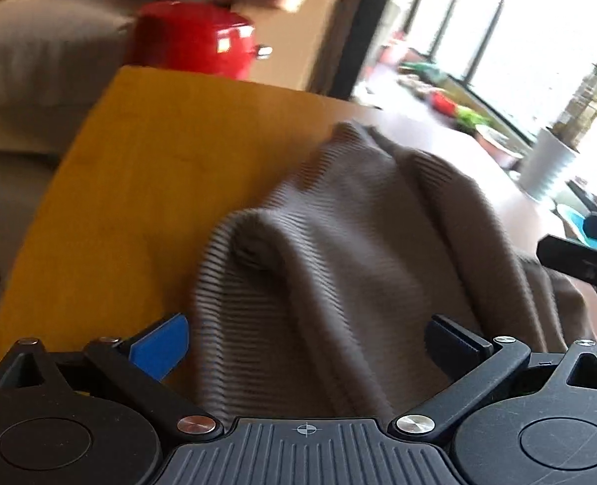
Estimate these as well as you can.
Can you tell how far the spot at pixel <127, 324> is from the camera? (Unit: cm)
That's 17.1 centimetres.
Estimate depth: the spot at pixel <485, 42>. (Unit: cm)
About 244.7 centimetres.
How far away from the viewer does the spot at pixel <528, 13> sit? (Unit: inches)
It's 78.5 inches away.
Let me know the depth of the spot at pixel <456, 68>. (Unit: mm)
Roughly 2884 millimetres.
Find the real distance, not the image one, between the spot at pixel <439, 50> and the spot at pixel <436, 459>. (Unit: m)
They're about 3.801 metres apart.
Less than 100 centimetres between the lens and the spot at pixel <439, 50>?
No.
